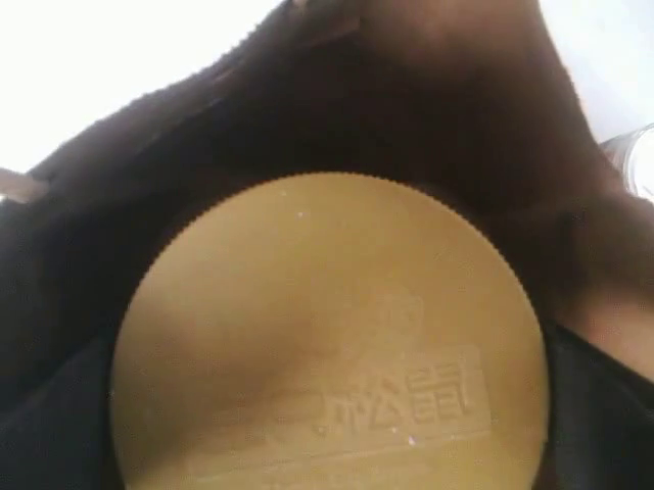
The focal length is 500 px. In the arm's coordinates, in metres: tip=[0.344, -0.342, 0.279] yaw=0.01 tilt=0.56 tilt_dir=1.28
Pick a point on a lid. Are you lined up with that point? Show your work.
Lid: pixel (327, 337)
Where the gripper would land: (332, 356)
Gap right in the image: about -0.005 m
Gap up in the image: about 0.006 m
Image right, in the arm's axes = (cos(yaw), sin(yaw)) = (cos(0.01), sin(0.01)) = (1.000, 0.010)
Image up, in the arm's axes = (-sin(yaw), cos(yaw)) = (-0.010, 1.000)
Move = gap right * image right + gap up * image up = -0.005 * (1.000, 0.010) + 0.006 * (-0.010, 1.000) = (-0.005, 0.006) m
Target = tip + move = (0.344, -0.342) + (-0.005, 0.006) = (0.339, -0.336) m
Length of the move = sqrt((-0.005)^2 + 0.006^2) = 0.008 m
Lined up (within 0.02 m)? 0.008 < 0.02, so yes
